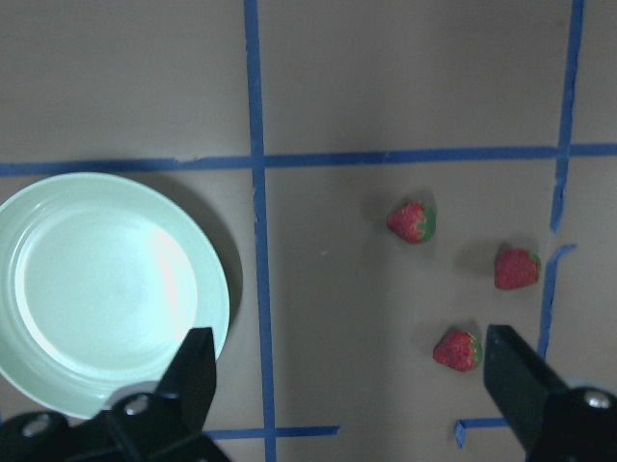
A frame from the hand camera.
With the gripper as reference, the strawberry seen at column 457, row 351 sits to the right.
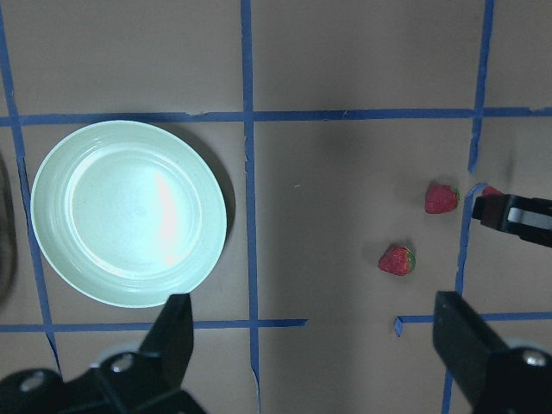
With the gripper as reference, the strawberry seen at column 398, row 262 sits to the right.
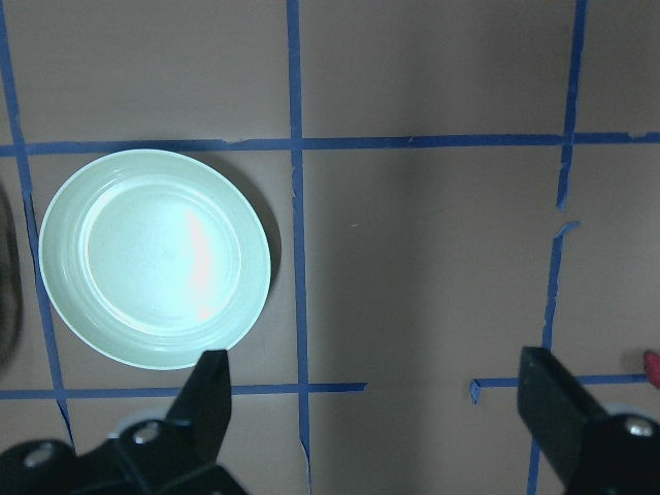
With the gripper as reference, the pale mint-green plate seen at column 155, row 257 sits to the left.
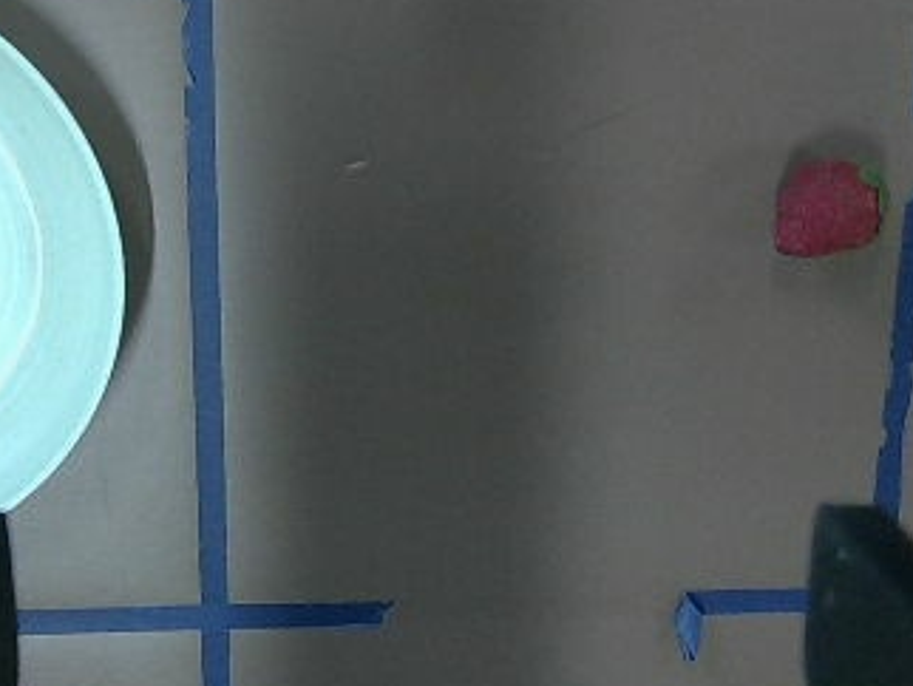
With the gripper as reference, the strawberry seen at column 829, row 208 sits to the right.
